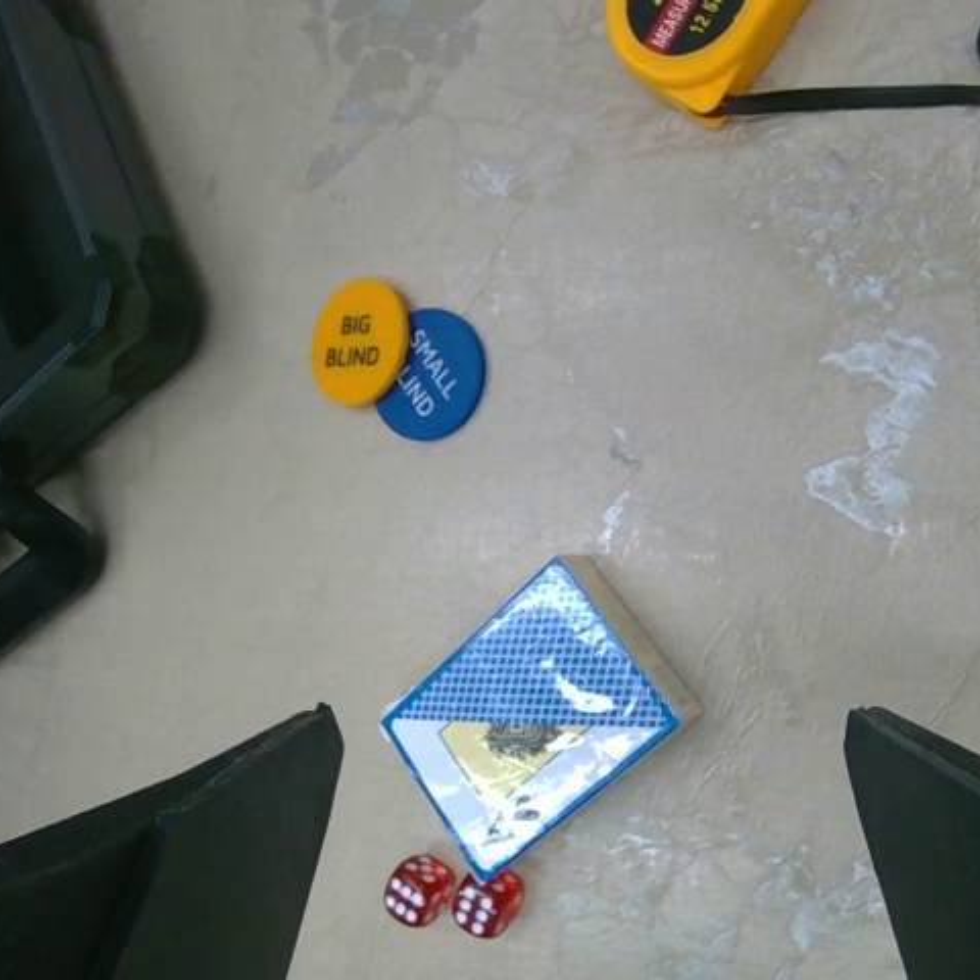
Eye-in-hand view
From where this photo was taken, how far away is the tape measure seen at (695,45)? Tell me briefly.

It's about 0.270 meters away.

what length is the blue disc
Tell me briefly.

Around 0.047 meters long.

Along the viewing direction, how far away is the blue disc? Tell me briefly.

Looks like 0.325 meters.

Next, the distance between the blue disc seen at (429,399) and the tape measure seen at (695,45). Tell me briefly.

About 0.148 meters, straight-line.

